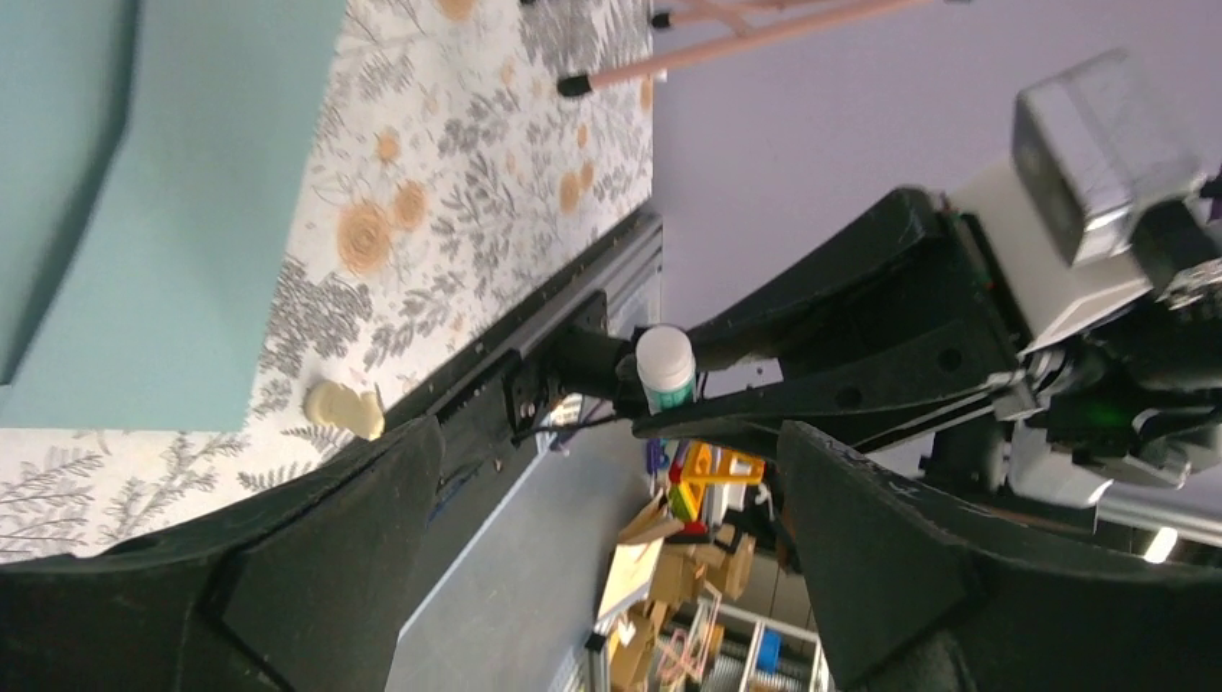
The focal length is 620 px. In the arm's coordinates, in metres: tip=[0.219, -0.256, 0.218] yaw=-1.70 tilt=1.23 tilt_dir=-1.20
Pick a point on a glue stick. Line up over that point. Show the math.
Glue stick: pixel (667, 368)
Spot straight below the gripper: (70, 319)
Offset right in the image ≈ 0.056 m
Offset up in the image ≈ -0.007 m
Image right, in the arm's axes = (cos(yaw), sin(yaw)) = (cos(-1.70), sin(-1.70)) = (-0.129, -0.992)
Image up, in the arm's axes = (-sin(yaw), cos(yaw)) = (0.992, -0.129)
Move = offset right × image right + offset up × image up = 0.056 × (-0.129, -0.992) + (-0.007) × (0.992, -0.129) = (-0.014, -0.055) m
Goal = tip + move = (0.219, -0.256) + (-0.014, -0.055) = (0.205, -0.311) m
Distance to move = √((-0.014)² + (-0.055)²) = 0.057 m
Lined up already (within 0.02 m)? 0.057 ≥ 0.02, so no
